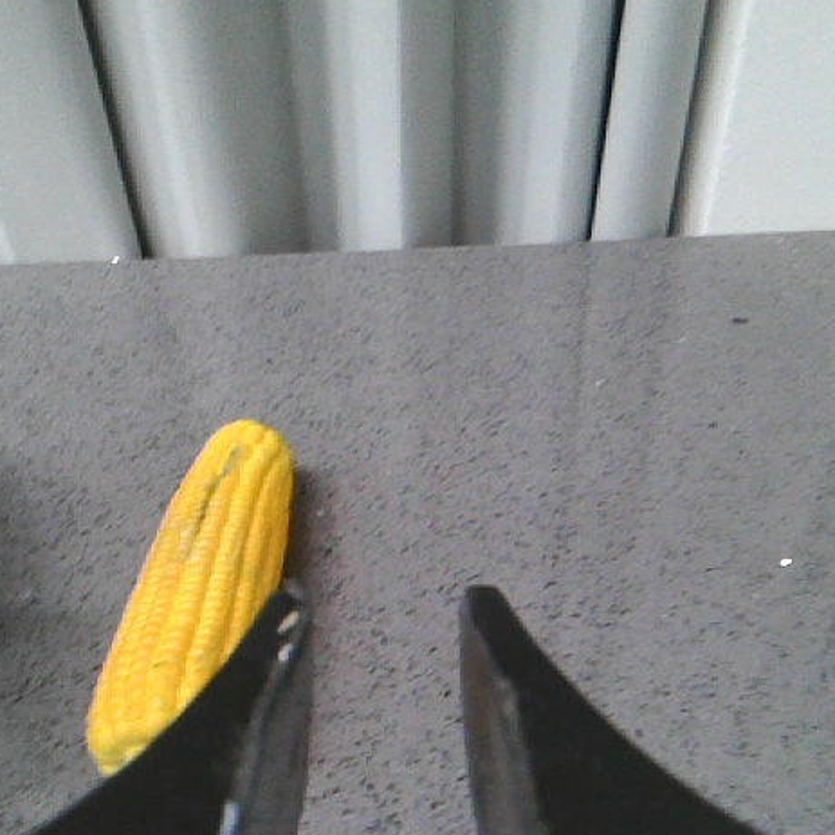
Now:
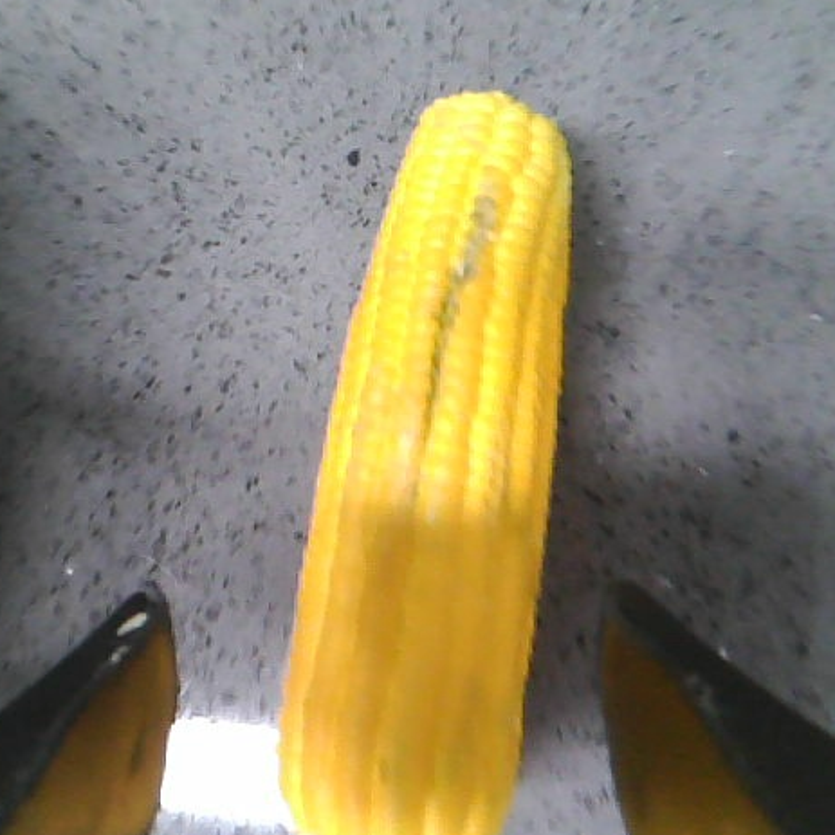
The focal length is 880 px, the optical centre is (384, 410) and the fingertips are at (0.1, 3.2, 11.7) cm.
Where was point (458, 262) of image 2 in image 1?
[221, 470]
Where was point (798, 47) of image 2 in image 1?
[421, 431]
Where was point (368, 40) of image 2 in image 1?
[193, 441]
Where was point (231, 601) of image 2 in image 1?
[70, 713]
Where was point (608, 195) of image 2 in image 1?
[324, 494]
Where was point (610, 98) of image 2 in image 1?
[324, 456]
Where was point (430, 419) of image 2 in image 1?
[200, 525]
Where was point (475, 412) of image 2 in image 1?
[225, 523]
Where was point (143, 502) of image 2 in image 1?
[17, 663]
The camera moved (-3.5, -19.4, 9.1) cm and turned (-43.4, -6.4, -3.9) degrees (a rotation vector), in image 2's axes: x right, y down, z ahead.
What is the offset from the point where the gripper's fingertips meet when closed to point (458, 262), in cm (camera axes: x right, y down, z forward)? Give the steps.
Match in image 1: (221, 470)
Lens distortion: small
Corrected for the turn = (221, 470) rotated by (43.4, 6.4, 3.9) degrees = (317, -322)
Parallax in y = -322 - 262 = -584 px
Pixels from centre = -322 - 410 = -732 px
Depth = (focal length × move down - pixels from centre × move ahead) / parallax = (880 × (-19.4) - (-732) × 9.1) / (-584) = (-17072 - (-6661.2)) / (-584) = -10410.8 / (-584) = 17.8 cm
Right of the camera = (x - centre x) × depth / focal length = (458 - 384) × 17.8 / 880 = 1.5 cm
Down from the camera = (y - centre y) × depth / focal length = (262 - 410) × 17.8 / 880 = -3.0 cm
Offset = (right, down, depth) - fingertips = (1.5, -3.0, 17.8) - (0.1, 3.2, 11.7) = (1.4, -6.2, 6.1) cm
Between the fingers? no
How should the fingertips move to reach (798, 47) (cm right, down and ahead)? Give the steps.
Match in image 1: (421, 431)
Lens distortion: small
Corrected for the turn = (421, 431) rotated by (43.4, 6.4, 3.9) degrees = (584, -381)
Parallax in y = -381 - 47 = -428 px
Pixels from centre = -381 - 410 = -791 px
Depth = (focal length × move down - pixels from centre × move ahead) / parallax = (880 × (-19.4) - (-791) × 9.1) / (-428) = (-17072 - (-7198.1)) / (-428) = -9873.9 / (-428) = 23.1 cm
Right of the camera ≈ 10.7 cm
Down from the camera ≈ -9.4 cm
Offset = (right, down, depth) - fingertips = (10.7, -9.4, 23.1) - (0.1, 3.2, 11.7) = (10.6, -12.6, 11.4) cm
Between the fingers? no
